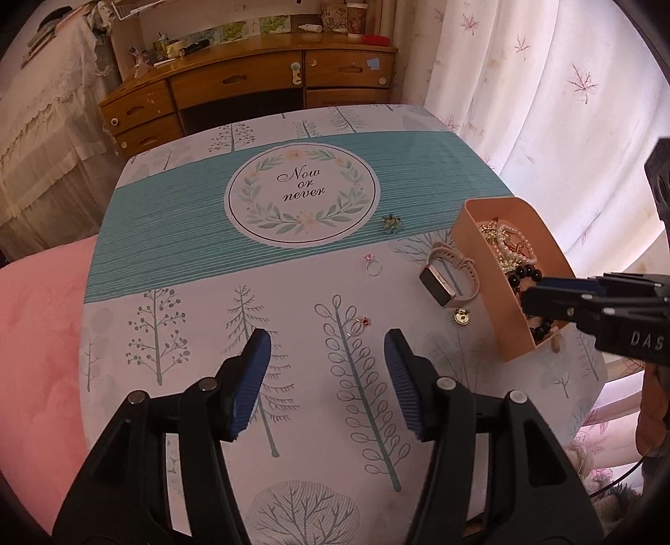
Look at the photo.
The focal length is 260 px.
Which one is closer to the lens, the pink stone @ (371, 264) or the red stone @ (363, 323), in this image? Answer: The red stone, I think.
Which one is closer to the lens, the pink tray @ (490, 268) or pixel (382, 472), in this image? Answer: Pixel (382, 472), I think.
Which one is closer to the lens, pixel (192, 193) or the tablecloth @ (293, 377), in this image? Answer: The tablecloth @ (293, 377), I think.
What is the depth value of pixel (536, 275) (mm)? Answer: Approximately 231 mm.
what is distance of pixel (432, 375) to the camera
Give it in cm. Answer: Pixel (432, 375) sits about 8.1 cm away.
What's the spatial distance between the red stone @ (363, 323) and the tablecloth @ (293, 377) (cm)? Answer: Around 7.9 cm, point to point.
